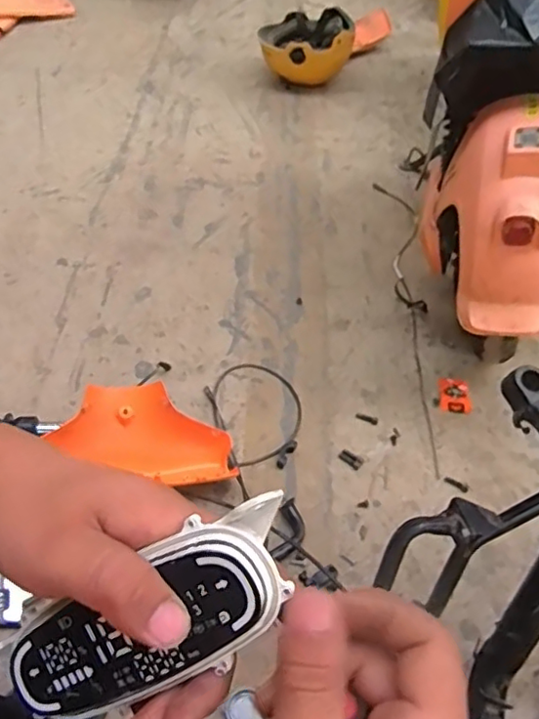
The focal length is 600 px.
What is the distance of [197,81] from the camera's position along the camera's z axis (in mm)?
1783

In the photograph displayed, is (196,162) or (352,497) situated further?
(196,162)

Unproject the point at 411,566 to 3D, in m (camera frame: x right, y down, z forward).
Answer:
(0.203, 0.298, 0.867)

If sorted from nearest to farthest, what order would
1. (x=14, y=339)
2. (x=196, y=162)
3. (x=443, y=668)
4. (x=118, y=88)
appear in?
(x=443, y=668) < (x=14, y=339) < (x=196, y=162) < (x=118, y=88)

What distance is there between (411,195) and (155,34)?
1072 mm

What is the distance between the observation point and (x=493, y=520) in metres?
0.611

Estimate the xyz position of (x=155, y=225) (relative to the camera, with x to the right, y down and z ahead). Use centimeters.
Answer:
(-25.1, -29.1, 132.1)

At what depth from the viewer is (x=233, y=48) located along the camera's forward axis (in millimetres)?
1945

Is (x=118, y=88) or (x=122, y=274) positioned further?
(x=118, y=88)

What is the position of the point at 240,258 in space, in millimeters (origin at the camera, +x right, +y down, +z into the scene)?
(-64, -210, 1280)

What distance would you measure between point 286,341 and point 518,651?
62.9 cm

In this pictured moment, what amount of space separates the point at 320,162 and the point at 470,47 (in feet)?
2.323

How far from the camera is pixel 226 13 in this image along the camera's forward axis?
215.1 centimetres

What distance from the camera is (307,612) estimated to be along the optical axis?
8.39 inches

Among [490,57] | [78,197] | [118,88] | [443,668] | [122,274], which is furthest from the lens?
[118,88]

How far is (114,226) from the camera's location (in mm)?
1309

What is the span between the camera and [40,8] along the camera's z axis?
1977mm

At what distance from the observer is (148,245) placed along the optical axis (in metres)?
1.268

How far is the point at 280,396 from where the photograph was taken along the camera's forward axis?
3.396ft

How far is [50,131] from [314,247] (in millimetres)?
765

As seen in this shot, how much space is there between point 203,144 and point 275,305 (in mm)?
597

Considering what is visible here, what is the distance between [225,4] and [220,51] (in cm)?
39.1

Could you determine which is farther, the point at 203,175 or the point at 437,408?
the point at 203,175
